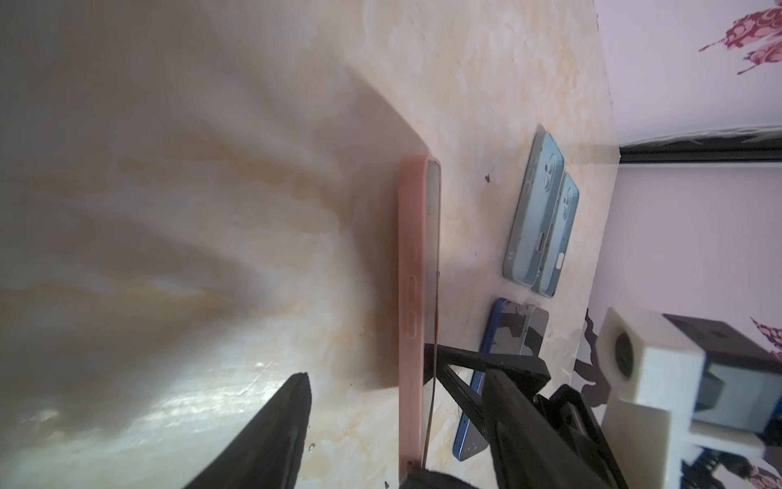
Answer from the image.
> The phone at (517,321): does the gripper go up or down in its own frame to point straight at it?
down
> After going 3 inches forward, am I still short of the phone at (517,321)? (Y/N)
Y
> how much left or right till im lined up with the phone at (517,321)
right by 13.6 centimeters
